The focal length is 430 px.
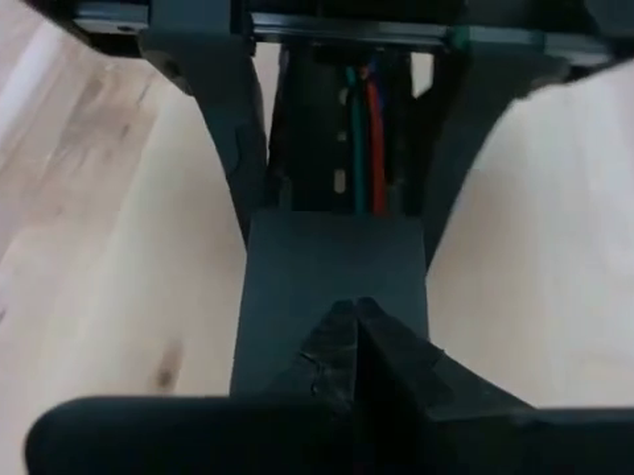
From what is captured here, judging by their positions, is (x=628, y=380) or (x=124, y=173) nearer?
(x=628, y=380)

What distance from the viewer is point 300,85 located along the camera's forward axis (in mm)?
145

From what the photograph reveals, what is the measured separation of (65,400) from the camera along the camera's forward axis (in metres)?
0.153

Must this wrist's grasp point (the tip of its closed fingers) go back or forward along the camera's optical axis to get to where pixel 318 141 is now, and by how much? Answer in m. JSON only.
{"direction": "forward", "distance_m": 0.030}

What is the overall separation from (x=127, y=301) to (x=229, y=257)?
0.139ft

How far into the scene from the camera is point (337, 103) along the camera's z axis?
143 mm

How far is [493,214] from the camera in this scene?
7.28 inches

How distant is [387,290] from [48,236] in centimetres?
14.7

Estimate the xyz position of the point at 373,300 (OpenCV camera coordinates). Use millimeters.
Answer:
(14, 15, 105)

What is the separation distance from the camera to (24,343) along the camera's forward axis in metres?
0.159

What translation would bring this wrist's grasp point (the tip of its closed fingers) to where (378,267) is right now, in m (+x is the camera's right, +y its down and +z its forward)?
(0.007, -0.011, 0.008)

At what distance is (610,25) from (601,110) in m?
0.143

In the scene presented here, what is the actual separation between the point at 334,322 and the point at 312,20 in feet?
0.268

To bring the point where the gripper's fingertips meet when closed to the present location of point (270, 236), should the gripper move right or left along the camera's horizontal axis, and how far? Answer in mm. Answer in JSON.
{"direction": "left", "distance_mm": 23}

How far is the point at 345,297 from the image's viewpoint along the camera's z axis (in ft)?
0.371

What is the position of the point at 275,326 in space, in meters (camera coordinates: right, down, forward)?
(-0.011, 0.023, 0.109)

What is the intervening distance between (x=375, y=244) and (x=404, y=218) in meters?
0.013

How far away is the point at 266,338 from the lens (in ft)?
0.355

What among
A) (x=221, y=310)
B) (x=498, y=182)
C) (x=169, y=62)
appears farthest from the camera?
(x=498, y=182)

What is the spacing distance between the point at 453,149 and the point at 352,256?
4.3 cm

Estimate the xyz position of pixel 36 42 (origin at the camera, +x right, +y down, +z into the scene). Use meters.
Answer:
(-0.152, -0.105, 0.228)

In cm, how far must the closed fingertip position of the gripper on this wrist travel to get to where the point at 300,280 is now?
1.7

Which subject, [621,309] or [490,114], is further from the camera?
[621,309]

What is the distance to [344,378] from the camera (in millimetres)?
65

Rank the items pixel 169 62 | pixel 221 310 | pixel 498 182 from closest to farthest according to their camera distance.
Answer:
pixel 169 62 < pixel 221 310 < pixel 498 182

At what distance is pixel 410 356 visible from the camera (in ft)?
0.239

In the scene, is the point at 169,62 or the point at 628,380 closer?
the point at 169,62
